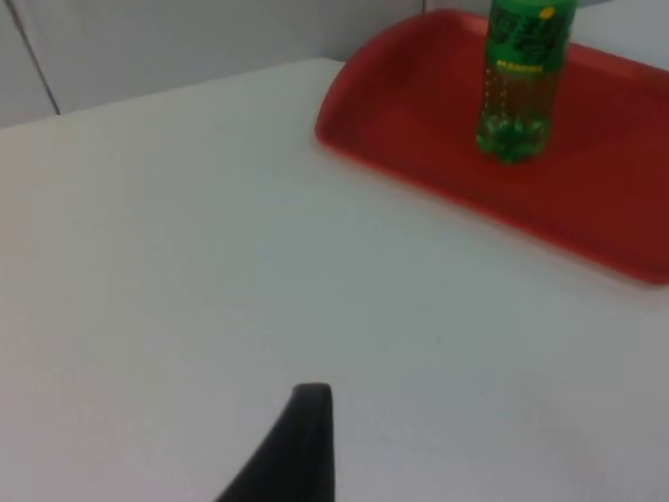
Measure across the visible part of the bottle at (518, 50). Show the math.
Physical size: about 6.0 cm
Edges: (487, 46), (563, 57)
Apparent size = sqrt((563 - 487)^2 + (57 - 46)^2) = 77 px
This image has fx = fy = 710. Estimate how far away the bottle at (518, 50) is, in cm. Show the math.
Depth = focal length * physical size / apparent size = 710 * 6.0 / 77 = 55.3 cm
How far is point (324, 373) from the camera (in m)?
0.503
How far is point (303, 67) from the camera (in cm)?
75.3
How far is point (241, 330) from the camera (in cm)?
53.2
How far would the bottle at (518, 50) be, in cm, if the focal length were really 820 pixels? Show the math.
Depth = focal length * physical size / apparent size = 820 * 6.0 / 77 = 63.9 cm
